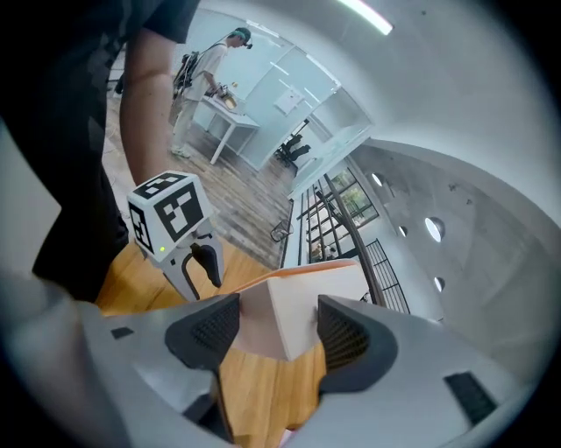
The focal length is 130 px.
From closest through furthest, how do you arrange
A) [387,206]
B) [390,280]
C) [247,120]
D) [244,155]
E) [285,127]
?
[247,120] → [285,127] → [244,155] → [387,206] → [390,280]

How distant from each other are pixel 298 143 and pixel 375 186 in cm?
360.9

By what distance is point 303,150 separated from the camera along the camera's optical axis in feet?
13.916

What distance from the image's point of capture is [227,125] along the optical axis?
2216 millimetres

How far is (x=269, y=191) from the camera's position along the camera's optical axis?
259.9 centimetres

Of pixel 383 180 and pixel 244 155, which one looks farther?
pixel 383 180

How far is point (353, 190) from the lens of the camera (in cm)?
582.3

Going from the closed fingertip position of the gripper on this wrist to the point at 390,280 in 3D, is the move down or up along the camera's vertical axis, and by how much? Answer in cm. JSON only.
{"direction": "down", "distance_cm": 228.5}

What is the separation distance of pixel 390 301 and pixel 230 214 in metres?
6.901

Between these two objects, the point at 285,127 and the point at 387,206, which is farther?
the point at 387,206

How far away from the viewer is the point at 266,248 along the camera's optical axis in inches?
67.46

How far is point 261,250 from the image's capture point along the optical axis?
1.625 m

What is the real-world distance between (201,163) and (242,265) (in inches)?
77.65

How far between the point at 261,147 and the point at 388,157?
454.7cm

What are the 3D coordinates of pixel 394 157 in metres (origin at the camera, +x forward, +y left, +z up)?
(3.349, -3.968, 2.474)

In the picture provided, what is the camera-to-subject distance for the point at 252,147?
2.441m

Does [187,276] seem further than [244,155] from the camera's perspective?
No

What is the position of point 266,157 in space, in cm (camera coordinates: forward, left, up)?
(251.0, 26.8, 149.8)

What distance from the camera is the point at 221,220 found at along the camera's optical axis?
4.744 ft

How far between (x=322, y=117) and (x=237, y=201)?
184.41 inches

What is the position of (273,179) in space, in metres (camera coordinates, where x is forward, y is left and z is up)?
(3.071, 0.125, 1.208)

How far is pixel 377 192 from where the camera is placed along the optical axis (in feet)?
15.259

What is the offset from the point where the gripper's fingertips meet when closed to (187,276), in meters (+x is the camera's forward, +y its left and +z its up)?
(0.066, 0.133, -0.017)

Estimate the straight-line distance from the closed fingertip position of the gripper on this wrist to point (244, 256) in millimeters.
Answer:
372

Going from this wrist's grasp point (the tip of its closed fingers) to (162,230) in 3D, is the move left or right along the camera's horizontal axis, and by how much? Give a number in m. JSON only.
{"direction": "left", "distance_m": 0.108}

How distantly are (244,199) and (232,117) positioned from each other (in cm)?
117.6

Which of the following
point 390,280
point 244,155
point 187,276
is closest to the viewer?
point 187,276
